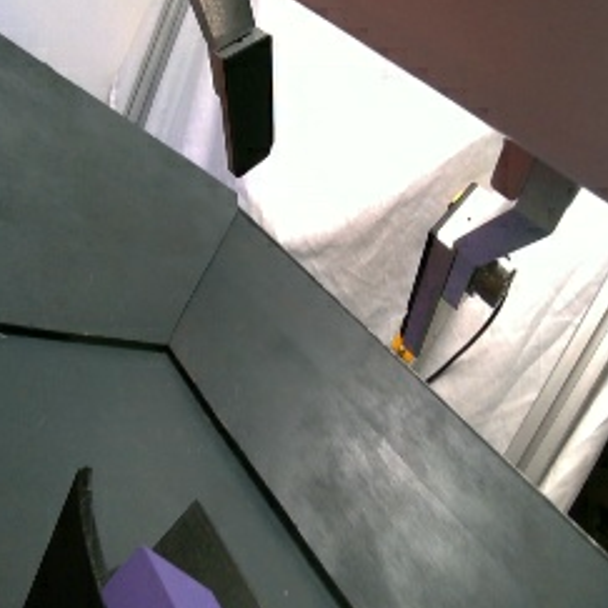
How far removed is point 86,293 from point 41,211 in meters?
0.072

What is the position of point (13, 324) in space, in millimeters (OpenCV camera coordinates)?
(-258, 13, 342)

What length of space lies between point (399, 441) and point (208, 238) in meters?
0.336

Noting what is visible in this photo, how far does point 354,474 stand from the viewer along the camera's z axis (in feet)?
1.312

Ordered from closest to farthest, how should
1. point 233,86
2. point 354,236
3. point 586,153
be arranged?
point 586,153, point 233,86, point 354,236

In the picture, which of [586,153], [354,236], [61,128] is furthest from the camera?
[354,236]

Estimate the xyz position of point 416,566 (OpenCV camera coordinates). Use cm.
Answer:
(10.3, 18.0, 35.5)

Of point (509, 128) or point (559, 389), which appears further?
point (559, 389)

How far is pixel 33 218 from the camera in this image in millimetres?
365

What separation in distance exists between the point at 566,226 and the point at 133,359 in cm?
54.2

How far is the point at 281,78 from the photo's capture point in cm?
73.2

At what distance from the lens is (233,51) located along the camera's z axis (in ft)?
0.457

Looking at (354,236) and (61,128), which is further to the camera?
(354,236)

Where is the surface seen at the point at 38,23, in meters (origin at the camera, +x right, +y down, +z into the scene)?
(-0.543, -0.431, 0.795)

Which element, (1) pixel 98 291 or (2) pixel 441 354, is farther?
(2) pixel 441 354

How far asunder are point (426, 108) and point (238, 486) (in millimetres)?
479

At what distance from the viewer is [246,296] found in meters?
0.530

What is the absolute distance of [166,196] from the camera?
0.510 m

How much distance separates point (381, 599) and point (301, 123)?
56.3 centimetres

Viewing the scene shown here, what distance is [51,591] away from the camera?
0.601ft

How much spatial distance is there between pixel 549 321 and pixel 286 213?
0.408 m

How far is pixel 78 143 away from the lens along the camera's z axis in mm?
414

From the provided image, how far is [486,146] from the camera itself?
542 mm
